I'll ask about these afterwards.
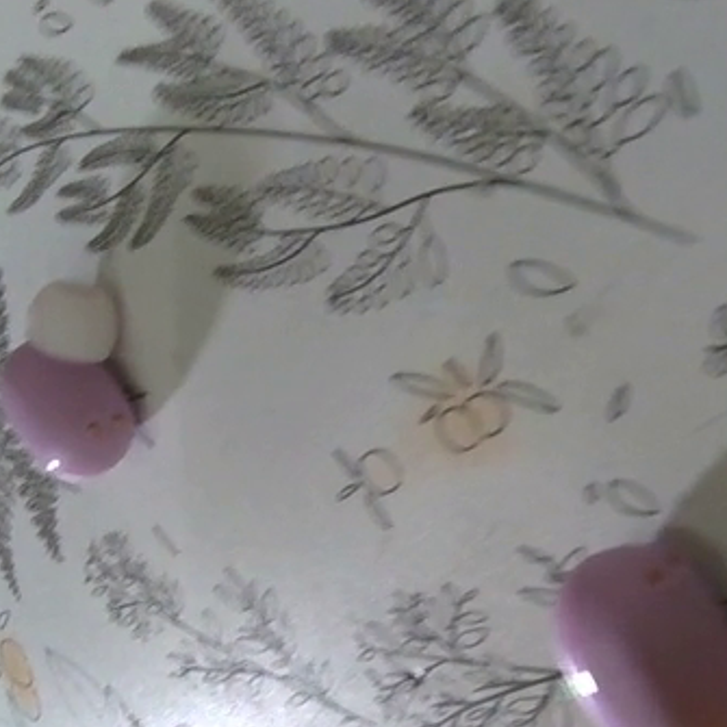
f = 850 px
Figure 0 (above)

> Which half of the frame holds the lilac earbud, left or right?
left
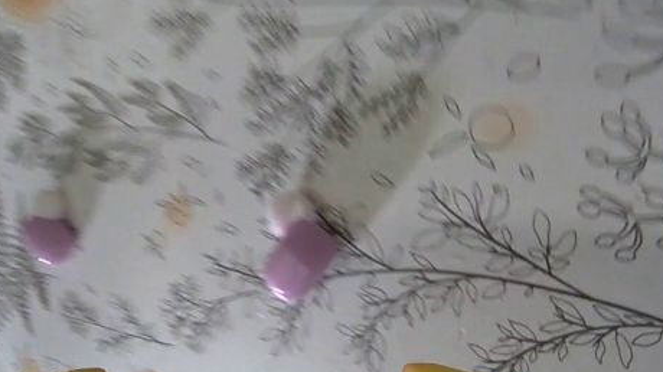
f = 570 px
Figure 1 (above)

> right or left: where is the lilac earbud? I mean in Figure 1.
left
